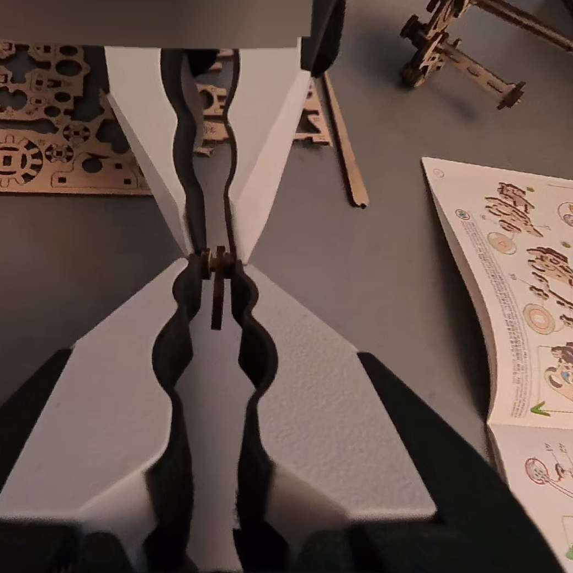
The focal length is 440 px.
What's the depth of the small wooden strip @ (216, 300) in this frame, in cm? The camera sees the small wooden strip @ (216, 300) at a depth of 14.6 cm.
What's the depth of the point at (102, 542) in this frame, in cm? The camera sees the point at (102, 542) at a depth of 5.5 cm.
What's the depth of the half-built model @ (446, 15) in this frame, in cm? The camera sees the half-built model @ (446, 15) at a depth of 27.5 cm.
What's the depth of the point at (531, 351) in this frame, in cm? The camera sees the point at (531, 351) at a depth of 21.0 cm.
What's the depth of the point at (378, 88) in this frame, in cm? The camera sees the point at (378, 88) at a depth of 29.3 cm.
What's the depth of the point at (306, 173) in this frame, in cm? The camera sees the point at (306, 173) at a depth of 24.2 cm.
